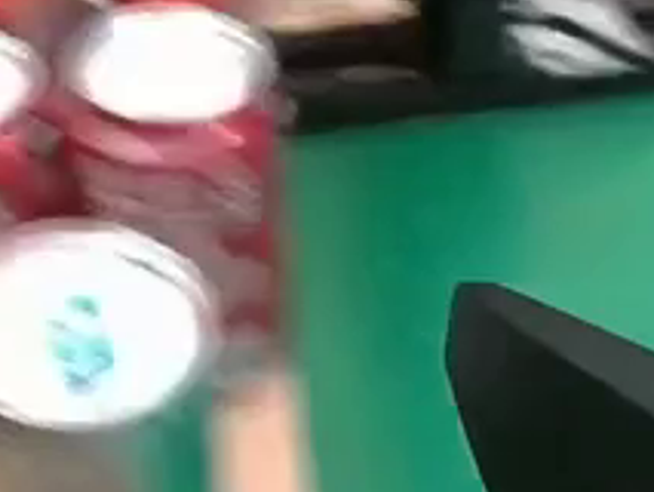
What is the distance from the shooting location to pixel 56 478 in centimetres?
19.3

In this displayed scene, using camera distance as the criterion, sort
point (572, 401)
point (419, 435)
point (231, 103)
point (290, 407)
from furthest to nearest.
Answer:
1. point (419, 435)
2. point (290, 407)
3. point (231, 103)
4. point (572, 401)

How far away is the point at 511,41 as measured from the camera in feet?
1.759

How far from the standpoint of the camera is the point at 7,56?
0.905 feet

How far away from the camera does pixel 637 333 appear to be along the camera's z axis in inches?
17.11

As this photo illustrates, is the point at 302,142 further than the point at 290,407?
Yes

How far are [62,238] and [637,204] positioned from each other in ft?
1.115

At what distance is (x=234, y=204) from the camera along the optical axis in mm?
281

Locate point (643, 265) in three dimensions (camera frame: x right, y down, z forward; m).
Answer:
(0.127, 0.007, 0.461)

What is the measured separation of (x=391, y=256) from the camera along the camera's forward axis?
46.3cm

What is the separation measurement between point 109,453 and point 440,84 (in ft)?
1.236

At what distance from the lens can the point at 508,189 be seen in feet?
1.620

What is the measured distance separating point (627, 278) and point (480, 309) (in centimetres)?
36.4

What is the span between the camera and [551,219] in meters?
0.478

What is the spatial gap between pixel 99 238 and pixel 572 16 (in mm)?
407

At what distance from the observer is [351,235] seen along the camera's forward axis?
47.1 cm

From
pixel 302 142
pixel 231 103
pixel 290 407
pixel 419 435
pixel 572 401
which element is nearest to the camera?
pixel 572 401

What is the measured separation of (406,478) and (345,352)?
0.198ft

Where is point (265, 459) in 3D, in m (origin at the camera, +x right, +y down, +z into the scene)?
(-0.021, 0.068, 0.330)

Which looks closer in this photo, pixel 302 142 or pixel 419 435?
pixel 419 435

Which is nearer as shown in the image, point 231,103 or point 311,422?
point 231,103

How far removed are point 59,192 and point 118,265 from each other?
0.292ft

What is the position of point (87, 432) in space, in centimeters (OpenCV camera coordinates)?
(-4.4, 3.5, 18.2)
